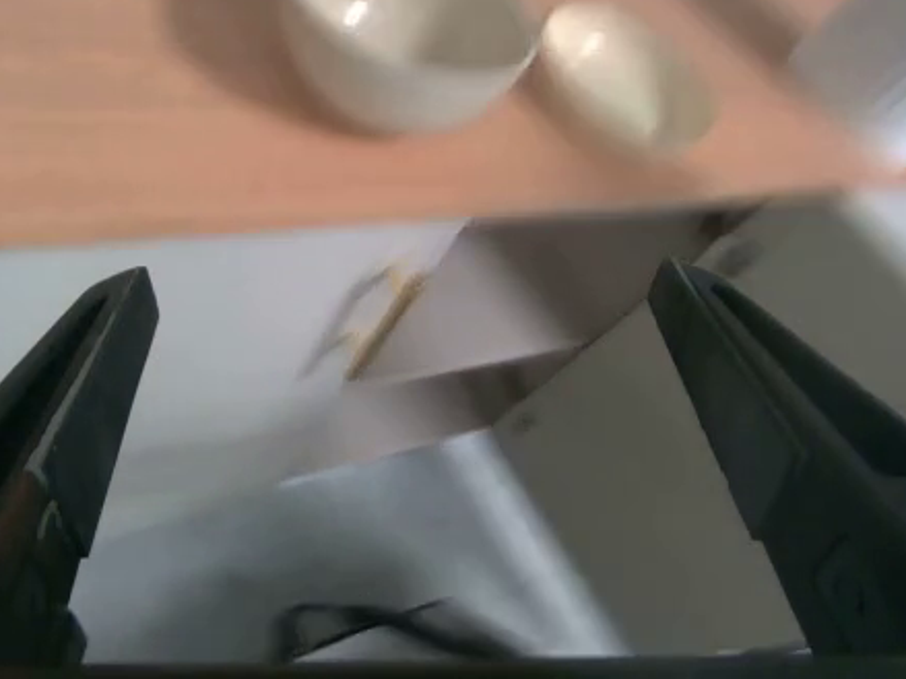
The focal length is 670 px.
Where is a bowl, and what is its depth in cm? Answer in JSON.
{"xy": [411, 31], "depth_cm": 41.5}
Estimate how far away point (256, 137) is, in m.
0.33
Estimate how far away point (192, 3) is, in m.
0.38
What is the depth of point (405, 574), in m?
1.05
